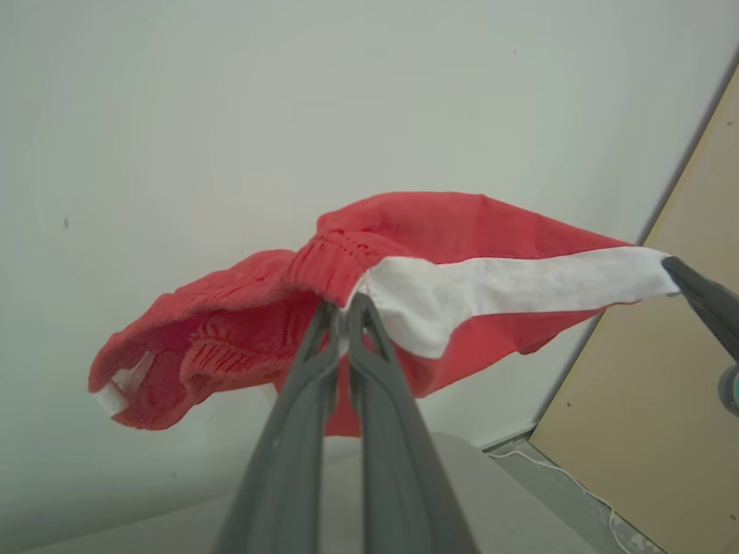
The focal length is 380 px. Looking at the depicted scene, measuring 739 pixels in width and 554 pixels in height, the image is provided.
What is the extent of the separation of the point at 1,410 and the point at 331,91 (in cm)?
43.1

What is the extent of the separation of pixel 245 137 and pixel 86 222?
15.5 centimetres

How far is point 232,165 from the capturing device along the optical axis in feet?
1.128

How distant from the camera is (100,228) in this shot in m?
0.299

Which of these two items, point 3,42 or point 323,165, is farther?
point 323,165

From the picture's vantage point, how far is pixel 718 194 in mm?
928

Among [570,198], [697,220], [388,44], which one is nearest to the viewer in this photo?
[388,44]

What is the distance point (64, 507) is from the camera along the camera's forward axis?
38.3cm

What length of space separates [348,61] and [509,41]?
25.8cm

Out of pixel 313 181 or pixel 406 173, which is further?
pixel 406 173

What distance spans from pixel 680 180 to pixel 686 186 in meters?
0.021

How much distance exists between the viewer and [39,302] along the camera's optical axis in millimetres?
292

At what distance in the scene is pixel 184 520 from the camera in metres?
0.350

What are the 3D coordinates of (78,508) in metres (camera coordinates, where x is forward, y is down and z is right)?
(0.393, 0.262, -0.328)

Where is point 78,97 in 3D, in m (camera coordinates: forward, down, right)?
(0.255, -0.134, -0.216)

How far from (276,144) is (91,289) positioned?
21.6 centimetres

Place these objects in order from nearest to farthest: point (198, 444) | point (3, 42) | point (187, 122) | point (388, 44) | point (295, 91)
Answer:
point (3, 42), point (187, 122), point (295, 91), point (388, 44), point (198, 444)

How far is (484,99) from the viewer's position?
0.506m

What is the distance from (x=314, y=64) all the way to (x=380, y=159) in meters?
0.132

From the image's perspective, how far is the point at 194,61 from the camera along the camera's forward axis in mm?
291

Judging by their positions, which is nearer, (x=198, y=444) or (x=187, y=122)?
(x=187, y=122)

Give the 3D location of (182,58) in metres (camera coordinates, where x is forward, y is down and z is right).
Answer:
(0.285, -0.177, -0.151)

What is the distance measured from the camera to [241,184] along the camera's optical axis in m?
0.357
